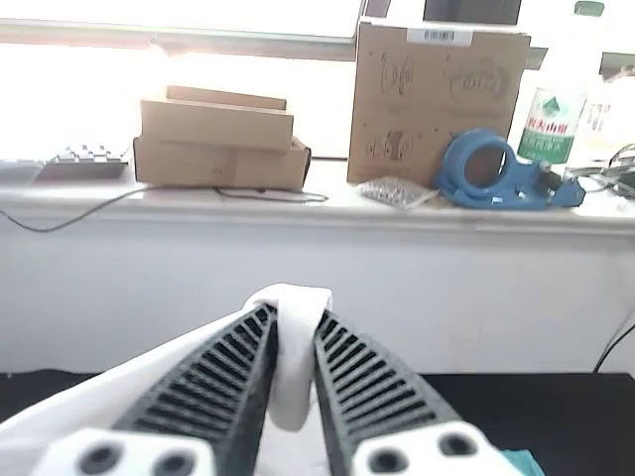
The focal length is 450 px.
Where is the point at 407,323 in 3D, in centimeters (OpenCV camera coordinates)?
(11.8, 11.5, 56.2)

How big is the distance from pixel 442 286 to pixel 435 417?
1.554ft

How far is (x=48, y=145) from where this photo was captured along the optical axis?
55.3 centimetres

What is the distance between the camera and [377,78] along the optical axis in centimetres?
48.0

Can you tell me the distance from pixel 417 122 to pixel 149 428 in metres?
0.470

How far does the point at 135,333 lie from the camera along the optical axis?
1.819 feet

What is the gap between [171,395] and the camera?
0.297ft

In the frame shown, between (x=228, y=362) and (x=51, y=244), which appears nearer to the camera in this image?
(x=228, y=362)

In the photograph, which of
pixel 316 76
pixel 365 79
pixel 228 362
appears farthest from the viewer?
pixel 316 76

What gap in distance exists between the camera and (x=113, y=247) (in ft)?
1.649

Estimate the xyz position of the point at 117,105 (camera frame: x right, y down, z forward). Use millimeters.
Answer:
(-275, -178, 639)

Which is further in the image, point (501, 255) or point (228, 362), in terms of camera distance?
point (501, 255)

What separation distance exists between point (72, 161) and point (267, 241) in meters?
0.234

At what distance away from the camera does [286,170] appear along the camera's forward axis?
502 mm

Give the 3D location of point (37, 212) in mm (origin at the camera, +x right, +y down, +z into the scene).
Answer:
(-292, -20, 481)

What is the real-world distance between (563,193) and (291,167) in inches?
11.79

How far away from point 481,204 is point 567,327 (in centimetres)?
21.8

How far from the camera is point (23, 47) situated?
602mm

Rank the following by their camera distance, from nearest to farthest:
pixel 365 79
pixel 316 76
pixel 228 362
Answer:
1. pixel 228 362
2. pixel 365 79
3. pixel 316 76

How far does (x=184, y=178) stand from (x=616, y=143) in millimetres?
619

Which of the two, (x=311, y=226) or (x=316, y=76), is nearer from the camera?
(x=311, y=226)

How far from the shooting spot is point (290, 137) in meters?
0.485

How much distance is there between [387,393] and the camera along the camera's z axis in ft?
0.304
